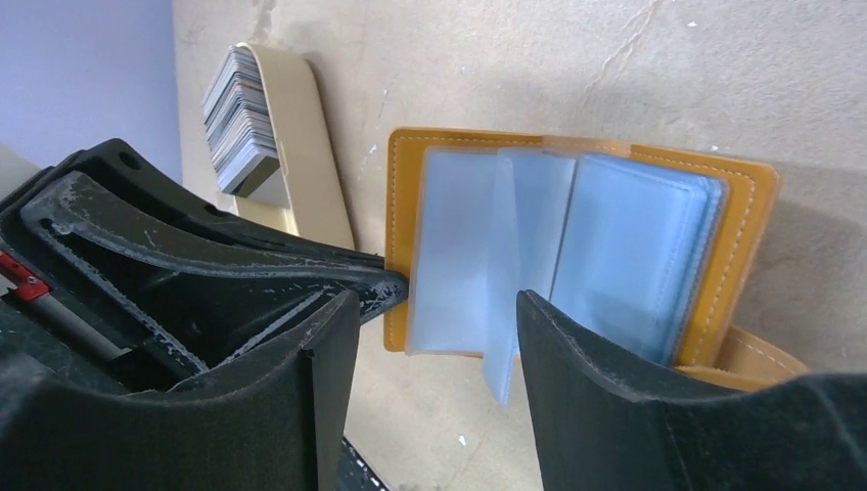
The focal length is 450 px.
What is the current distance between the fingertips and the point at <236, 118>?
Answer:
approximately 21.9 centimeters
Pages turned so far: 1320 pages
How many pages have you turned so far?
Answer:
1320 pages
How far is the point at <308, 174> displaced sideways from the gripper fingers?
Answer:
left by 8.5 centimeters
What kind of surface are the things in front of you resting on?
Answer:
A speckled, concrete-like floor
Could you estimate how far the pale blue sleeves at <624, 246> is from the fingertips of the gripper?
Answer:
approximately 6.1 centimeters
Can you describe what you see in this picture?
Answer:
My gripper is above an open tan wallet-like holder with clear bluish plastic sleeves, next to a black object and a cream box holding a stack of thin cards or sleeves.
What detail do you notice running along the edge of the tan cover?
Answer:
A line of light-coloured stitching runs along its edge.
